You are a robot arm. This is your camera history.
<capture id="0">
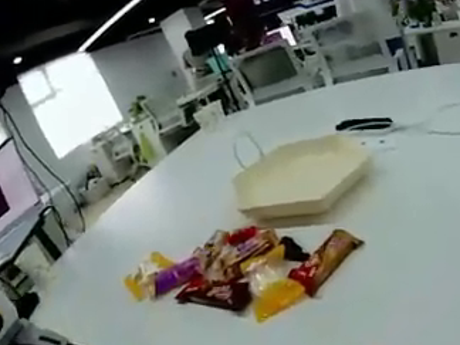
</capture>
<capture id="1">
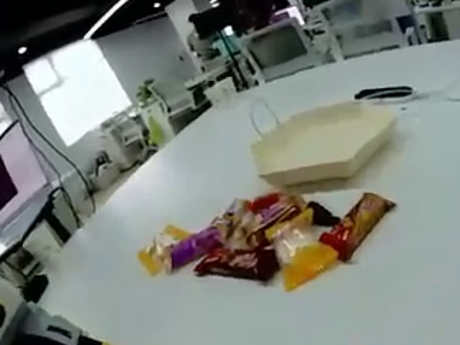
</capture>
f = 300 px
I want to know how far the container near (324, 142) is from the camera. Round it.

43 cm.

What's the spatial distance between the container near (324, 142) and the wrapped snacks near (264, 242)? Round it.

21 cm.

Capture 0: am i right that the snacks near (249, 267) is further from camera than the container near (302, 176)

No.

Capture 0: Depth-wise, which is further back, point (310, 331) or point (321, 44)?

Point (321, 44).

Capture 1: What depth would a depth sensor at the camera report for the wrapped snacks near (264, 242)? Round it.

29 cm.

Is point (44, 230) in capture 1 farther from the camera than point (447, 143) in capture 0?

Yes.

